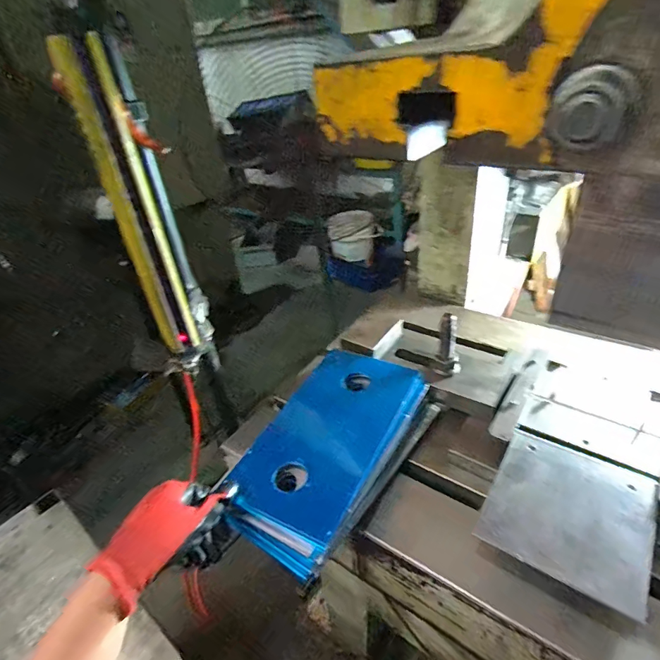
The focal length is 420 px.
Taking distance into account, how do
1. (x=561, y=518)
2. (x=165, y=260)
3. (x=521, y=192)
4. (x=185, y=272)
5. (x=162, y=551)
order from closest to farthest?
(x=162, y=551) < (x=561, y=518) < (x=165, y=260) < (x=185, y=272) < (x=521, y=192)

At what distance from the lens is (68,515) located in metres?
0.774

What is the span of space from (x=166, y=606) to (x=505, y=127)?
1.231 metres

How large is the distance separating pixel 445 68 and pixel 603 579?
436mm

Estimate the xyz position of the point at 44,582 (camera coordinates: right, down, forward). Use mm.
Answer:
(-454, 401, 669)

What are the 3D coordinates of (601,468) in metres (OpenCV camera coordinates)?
(0.300, 0.153, 0.465)

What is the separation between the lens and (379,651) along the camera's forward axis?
3.500ft

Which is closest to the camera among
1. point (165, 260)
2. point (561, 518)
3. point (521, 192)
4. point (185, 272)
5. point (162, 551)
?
point (162, 551)

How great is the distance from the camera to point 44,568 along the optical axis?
0.675 metres

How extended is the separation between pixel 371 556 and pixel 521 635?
172 mm

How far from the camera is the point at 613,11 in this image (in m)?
0.197

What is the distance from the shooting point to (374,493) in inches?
20.09

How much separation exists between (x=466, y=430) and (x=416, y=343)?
169 mm

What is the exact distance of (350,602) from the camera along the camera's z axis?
33.70 inches

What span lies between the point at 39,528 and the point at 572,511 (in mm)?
836

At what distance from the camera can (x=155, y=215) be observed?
0.476 metres

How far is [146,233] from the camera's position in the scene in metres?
0.478

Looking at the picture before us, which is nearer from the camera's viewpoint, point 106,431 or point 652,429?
point 652,429

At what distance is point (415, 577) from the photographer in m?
0.474

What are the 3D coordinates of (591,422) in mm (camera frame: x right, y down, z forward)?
(326, 116, 524)

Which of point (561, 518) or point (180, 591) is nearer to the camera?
point (561, 518)

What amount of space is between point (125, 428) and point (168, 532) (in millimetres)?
599
